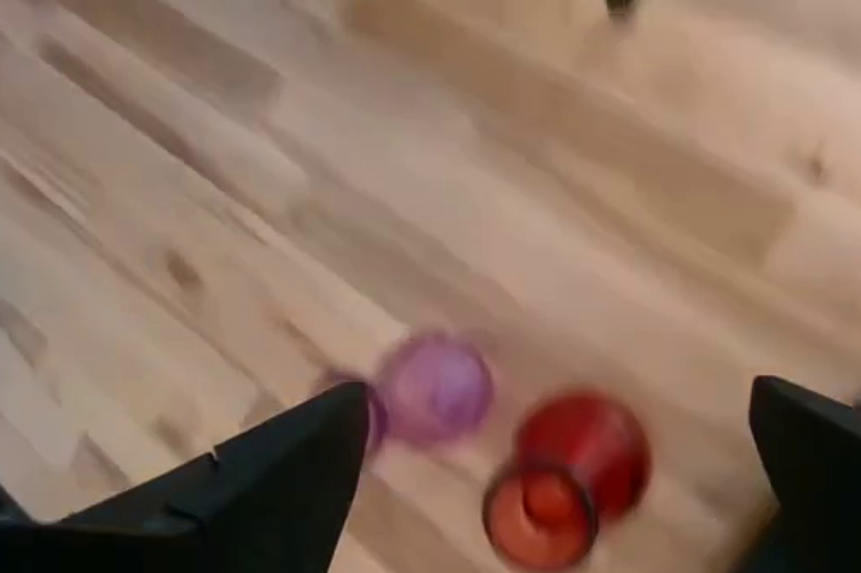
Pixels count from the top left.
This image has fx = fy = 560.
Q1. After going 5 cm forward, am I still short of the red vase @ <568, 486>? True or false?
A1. true

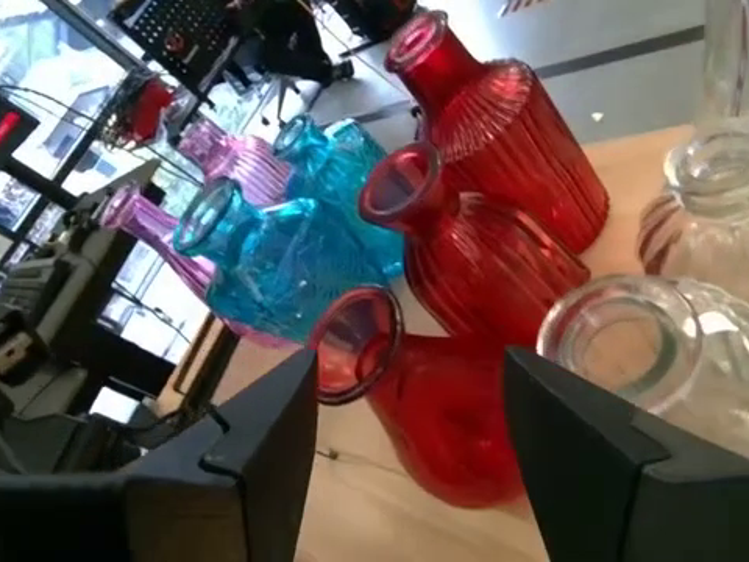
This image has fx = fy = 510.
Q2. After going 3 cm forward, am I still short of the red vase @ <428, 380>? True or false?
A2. true

